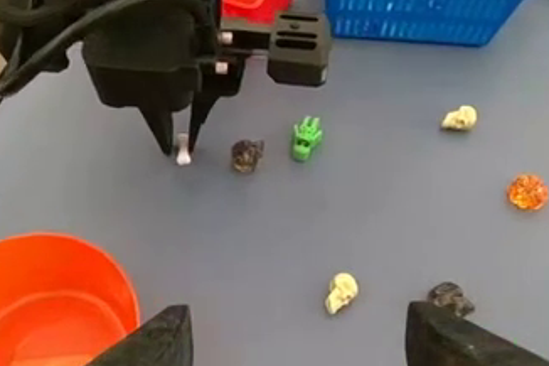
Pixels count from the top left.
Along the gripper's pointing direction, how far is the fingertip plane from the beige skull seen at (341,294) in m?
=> 0.184 metres forward.
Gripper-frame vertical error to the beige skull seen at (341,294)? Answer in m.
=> It's 0.079 metres down in the gripper's frame.
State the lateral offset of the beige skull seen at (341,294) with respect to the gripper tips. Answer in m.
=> Best guess: 0.043 metres to the right.
